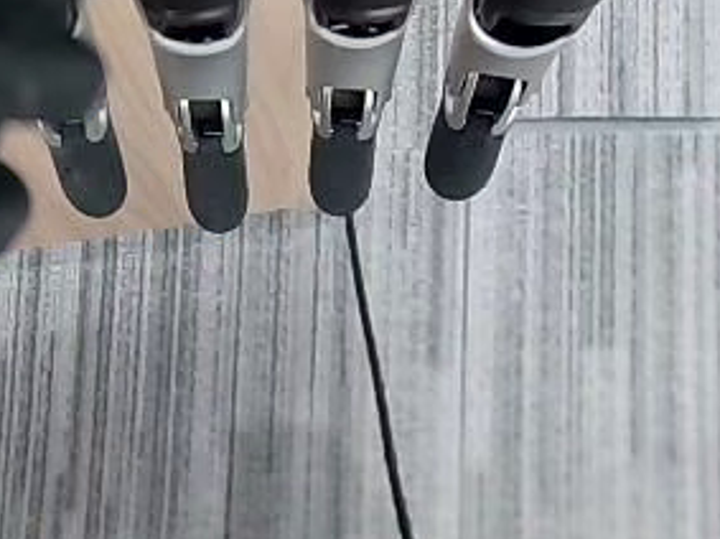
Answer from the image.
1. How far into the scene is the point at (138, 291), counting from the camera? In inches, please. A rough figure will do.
25
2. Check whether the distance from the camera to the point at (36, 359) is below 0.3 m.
No
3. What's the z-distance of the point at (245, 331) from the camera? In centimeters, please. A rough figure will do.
64
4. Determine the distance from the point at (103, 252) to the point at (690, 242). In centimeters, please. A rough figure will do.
46
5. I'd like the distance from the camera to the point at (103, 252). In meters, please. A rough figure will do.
0.65
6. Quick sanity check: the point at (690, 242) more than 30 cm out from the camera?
Yes
